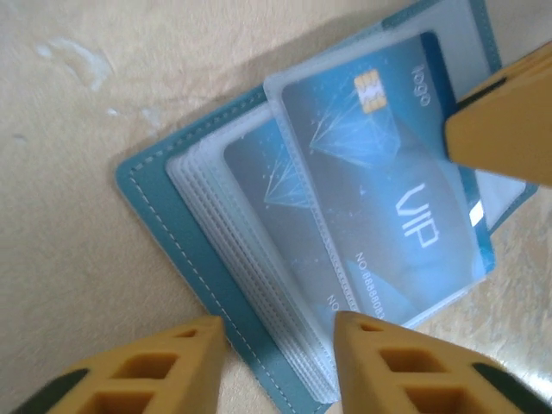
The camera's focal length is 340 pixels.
the card holder at pixel (162, 226) to the top blue credit card at pixel (379, 172) straight line	6.7 centimeters.
point (409, 203) to point (323, 352) straight line	5.6 centimeters.
point (275, 30) to point (446, 37) straight line	6.8 centimeters.
point (357, 273) to point (78, 109) straight line	9.1 centimeters.
excess range of point (409, 203) relative to the card holder at pixel (162, 226)	2.2 centimeters.
depth at point (357, 273)	10.8 centimeters.
camera depth of the top blue credit card at pixel (379, 172)	10.6 centimeters.
